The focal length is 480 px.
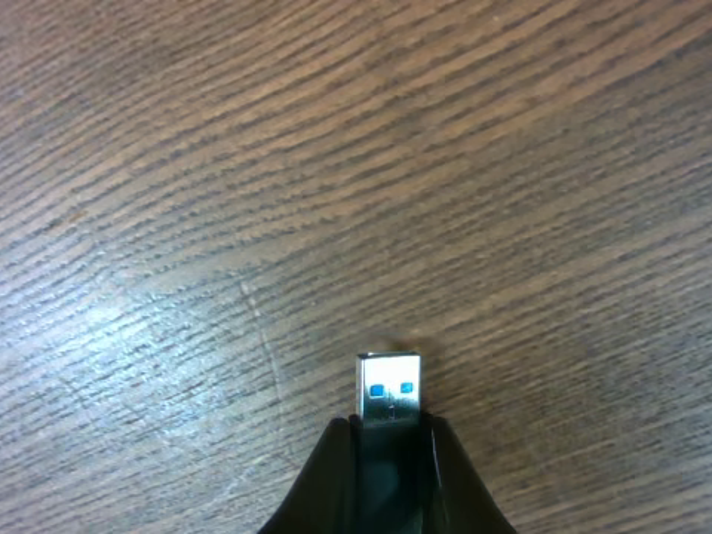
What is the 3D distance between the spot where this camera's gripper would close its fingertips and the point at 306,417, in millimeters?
20

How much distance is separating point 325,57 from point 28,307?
0.293ft

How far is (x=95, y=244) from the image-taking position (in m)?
0.113

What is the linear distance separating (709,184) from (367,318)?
0.071m

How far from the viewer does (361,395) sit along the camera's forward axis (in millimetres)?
92

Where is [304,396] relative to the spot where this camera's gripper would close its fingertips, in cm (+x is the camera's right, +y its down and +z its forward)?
(-1.8, -0.7, 0.9)

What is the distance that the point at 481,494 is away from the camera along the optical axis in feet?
0.206

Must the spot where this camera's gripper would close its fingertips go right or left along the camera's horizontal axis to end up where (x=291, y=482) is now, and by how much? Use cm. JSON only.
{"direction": "left", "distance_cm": 2.1}

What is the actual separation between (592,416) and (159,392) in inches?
3.64

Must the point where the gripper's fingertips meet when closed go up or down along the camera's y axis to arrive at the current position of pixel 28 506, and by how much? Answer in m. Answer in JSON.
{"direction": "down", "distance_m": 0.022}

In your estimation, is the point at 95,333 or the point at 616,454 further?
the point at 95,333

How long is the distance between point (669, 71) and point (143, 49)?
10.9cm

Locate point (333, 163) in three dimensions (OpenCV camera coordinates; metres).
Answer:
(-0.004, -0.021, 0.100)

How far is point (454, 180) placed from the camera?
96 millimetres

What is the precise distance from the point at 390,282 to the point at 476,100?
0.040 meters

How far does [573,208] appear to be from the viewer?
0.091 meters

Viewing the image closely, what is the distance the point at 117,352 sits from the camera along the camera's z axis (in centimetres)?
11.3

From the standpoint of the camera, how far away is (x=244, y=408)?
107mm

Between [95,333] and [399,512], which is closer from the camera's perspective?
[399,512]

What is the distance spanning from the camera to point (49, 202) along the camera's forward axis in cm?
11.6

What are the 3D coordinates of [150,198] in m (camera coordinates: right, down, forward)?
(-0.045, -0.015, 0.110)

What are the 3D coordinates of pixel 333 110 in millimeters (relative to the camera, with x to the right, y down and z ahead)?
(-5, -32, 100)

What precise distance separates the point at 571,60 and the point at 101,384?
0.402ft

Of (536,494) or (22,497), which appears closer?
(536,494)

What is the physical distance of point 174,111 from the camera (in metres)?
0.108
